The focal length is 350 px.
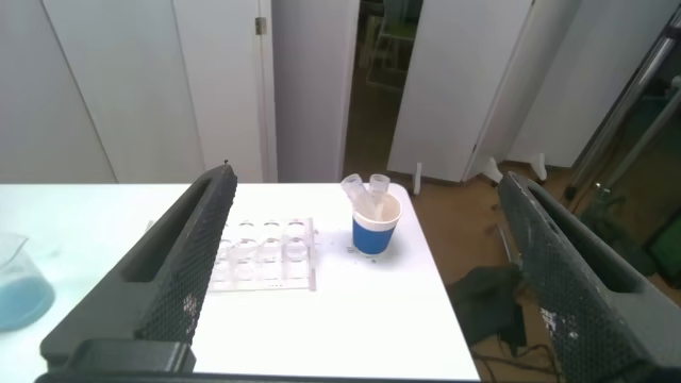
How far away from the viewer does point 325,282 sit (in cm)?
51.9

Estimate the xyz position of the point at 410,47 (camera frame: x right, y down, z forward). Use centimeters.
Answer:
(60.1, -122.6, 285.7)

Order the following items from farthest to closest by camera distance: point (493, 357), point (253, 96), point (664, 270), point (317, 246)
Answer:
point (664, 270) > point (493, 357) > point (253, 96) > point (317, 246)

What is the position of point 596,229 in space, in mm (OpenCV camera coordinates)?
(1041, 138, 1377)

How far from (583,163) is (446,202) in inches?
31.12

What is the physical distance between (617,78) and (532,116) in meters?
0.386

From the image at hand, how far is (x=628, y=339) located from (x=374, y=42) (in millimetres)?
3233

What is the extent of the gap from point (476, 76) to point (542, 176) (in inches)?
31.85

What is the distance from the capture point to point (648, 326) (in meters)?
0.067

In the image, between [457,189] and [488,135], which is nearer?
[488,135]

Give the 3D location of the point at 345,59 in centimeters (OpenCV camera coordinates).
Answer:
(2.4, -43.1, 109.2)

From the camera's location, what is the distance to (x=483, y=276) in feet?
4.048

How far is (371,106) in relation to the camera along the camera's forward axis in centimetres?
248.4

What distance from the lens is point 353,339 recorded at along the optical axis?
45.6 cm

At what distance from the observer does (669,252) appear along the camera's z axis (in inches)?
56.98

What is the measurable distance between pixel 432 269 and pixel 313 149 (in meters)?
0.914

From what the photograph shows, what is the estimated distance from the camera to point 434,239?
1547 millimetres

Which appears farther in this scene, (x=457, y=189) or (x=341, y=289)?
(x=457, y=189)

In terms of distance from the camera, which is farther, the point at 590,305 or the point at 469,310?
the point at 469,310

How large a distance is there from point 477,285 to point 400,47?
2.298 metres

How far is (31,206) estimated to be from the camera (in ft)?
1.930

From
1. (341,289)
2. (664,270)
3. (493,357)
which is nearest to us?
(341,289)

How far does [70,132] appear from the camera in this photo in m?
1.302
